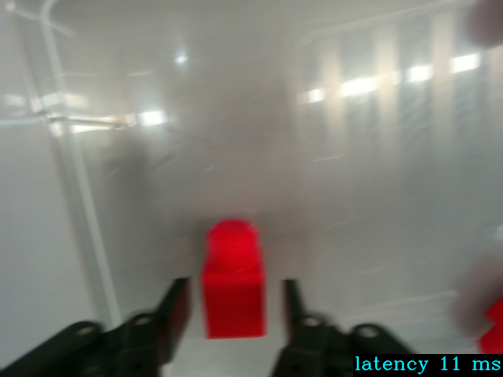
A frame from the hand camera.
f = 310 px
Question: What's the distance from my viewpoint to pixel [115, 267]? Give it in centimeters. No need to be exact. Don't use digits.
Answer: Nineteen centimetres.

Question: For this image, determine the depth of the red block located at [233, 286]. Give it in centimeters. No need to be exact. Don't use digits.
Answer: Fifteen centimetres.

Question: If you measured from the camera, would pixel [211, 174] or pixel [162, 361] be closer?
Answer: Pixel [162, 361].

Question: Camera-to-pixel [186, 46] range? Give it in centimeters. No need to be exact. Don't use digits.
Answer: Sixteen centimetres.

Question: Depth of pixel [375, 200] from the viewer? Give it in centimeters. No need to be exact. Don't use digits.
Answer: Eighteen centimetres.

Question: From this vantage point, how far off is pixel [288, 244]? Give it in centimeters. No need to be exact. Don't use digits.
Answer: Eighteen centimetres.

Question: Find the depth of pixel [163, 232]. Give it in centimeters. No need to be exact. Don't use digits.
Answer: Eighteen centimetres.

